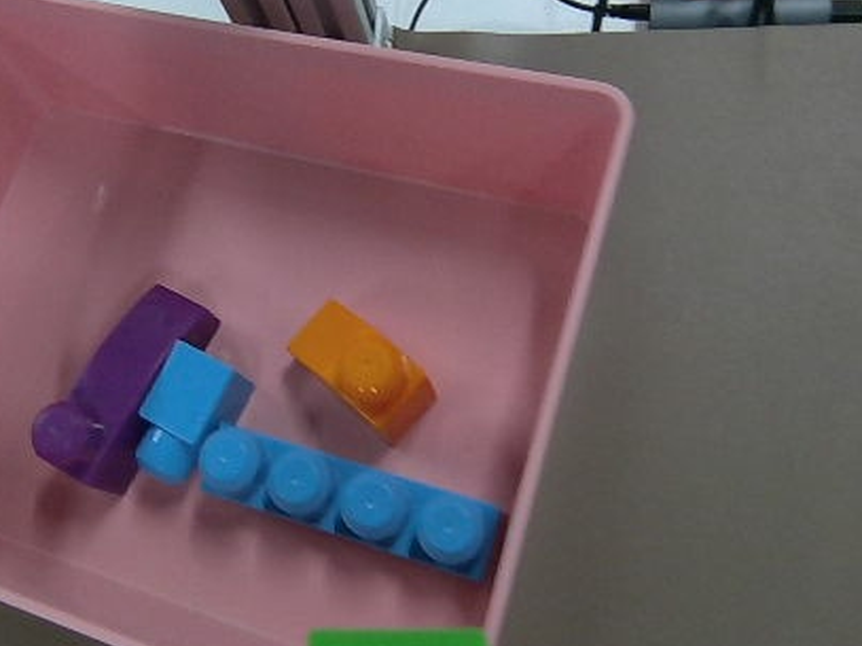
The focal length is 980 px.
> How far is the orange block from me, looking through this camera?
0.385 meters.
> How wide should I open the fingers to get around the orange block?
0.029 meters.
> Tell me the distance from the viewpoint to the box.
0.524 meters.
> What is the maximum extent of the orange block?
0.063 meters.
